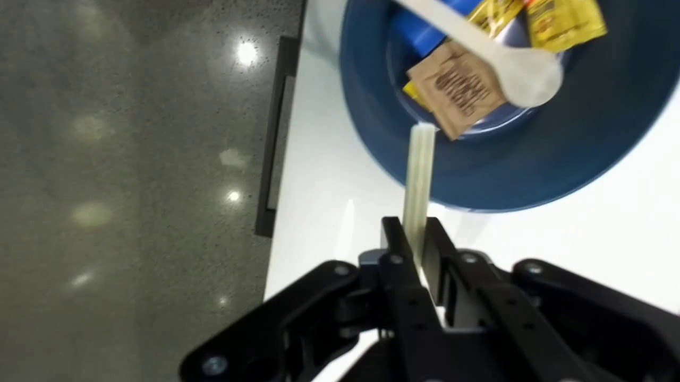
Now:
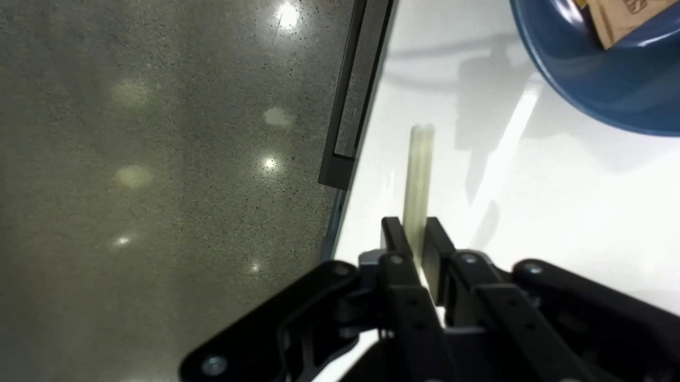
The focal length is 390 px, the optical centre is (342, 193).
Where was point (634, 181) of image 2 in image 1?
[495, 234]
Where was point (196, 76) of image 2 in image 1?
[151, 120]
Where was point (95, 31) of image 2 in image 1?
[47, 80]
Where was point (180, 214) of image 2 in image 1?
[137, 255]
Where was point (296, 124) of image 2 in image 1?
[251, 164]
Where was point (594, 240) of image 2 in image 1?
hidden
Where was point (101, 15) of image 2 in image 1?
[54, 65]
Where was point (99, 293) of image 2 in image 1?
[51, 341]
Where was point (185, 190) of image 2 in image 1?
[142, 231]
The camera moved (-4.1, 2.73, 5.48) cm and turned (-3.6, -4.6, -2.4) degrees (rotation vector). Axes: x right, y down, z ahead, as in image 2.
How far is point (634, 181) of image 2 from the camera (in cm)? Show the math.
In image 1: (495, 234)
Lens distortion: small
Corrected for the turn = (495, 234) rotated by (3.6, 4.6, 2.4) degrees = (530, 218)
Parallax in x = 530 - 634 = -104 px
Pixels from centre = 530 - 342 = 188 px
Depth = (focal length * move right - pixels from centre * move ahead) / parallax = (390 * (-4.1) - 188 * 5.48) / (-104) = (-1599 - 1030.24) / (-104) = -2629.24 / (-104) = 25.3 cm
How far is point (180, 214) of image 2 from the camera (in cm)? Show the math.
In image 1: (137, 255)
Lens distortion: small
Corrected for the turn = (137, 255) rotated by (3.6, 4.6, 2.4) degrees = (175, 221)
Parallax in y = 221 - 214 = 7 px, too small to triangulate
Estimated depth ~ 137.6 cm
